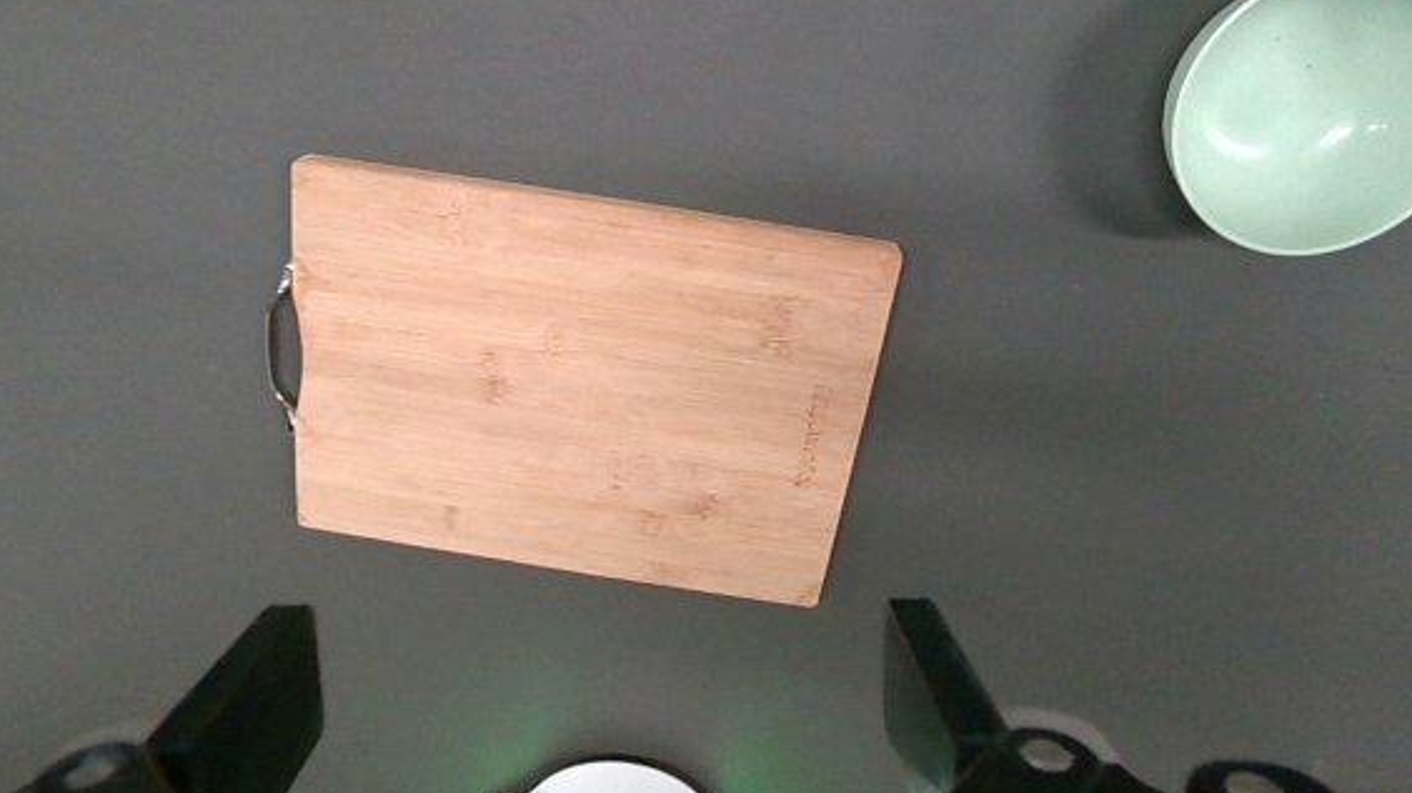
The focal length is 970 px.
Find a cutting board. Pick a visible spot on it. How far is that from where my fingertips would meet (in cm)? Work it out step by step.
Where the fingertips would meet: pixel (605, 664), depth ≈ 16.4 cm
Cutting board: pixel (584, 383), depth ≈ 55.6 cm
Forward = object depth - fingertip depth = 55.6 - 16.4 = 39.2 cm
Right of the fingertips ≈ -3.6 cm
Down from the fingertips ≈ -1.3 cm
Straight-line distance = √(forward² + right² + down²) = √(39.2² + (-3.6)² + (-1.3)²) = 39.4 cm
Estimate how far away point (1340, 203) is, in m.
0.470
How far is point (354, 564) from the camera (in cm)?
62.8
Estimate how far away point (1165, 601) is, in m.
0.600
